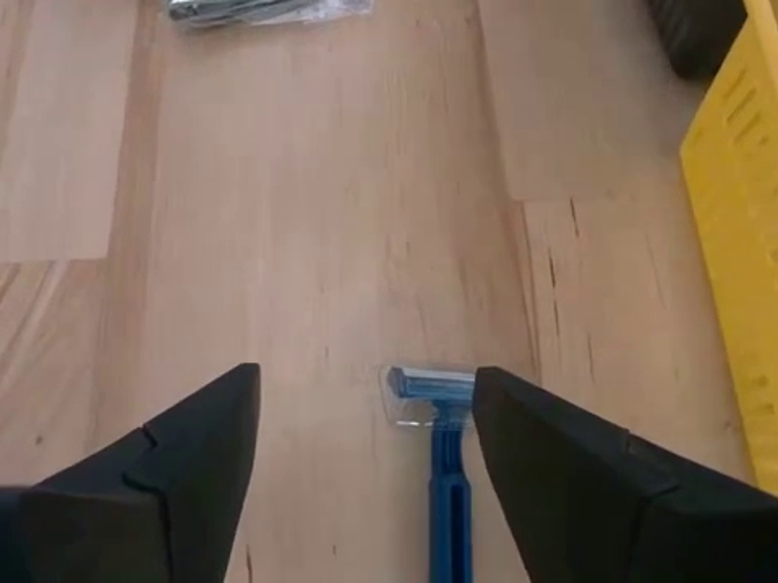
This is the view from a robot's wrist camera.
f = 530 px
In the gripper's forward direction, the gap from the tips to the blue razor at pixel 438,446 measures 3.1 centimeters.
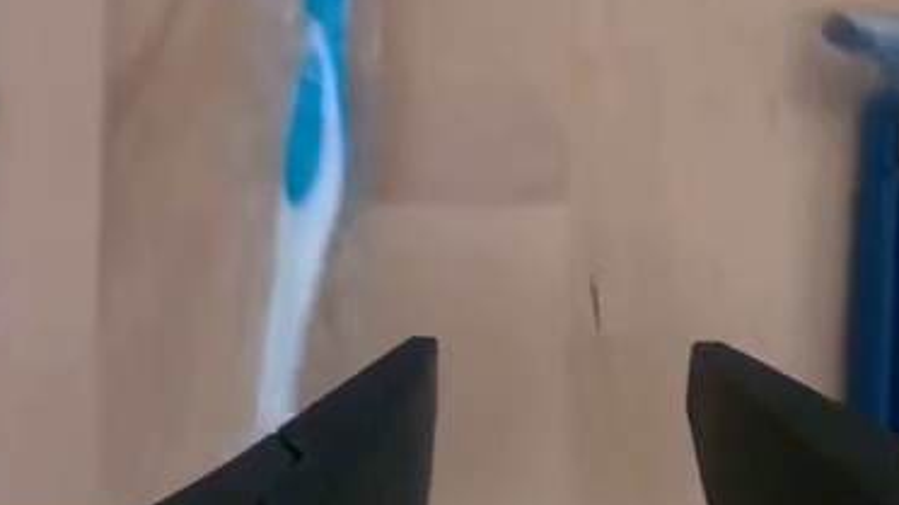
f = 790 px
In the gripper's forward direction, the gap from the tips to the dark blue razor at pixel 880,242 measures 4.5 centimeters.
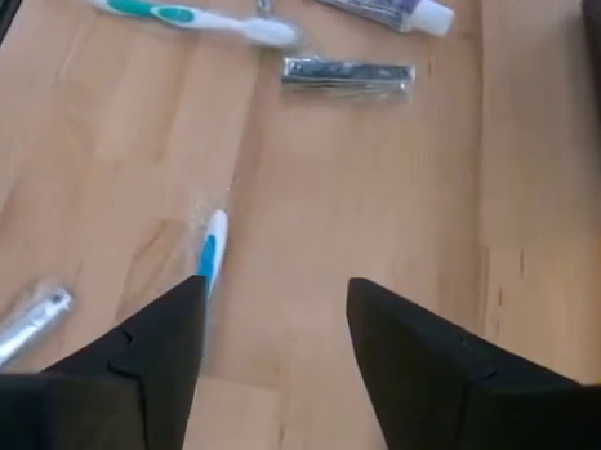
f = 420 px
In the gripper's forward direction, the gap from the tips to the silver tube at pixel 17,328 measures 9.1 centimeters.
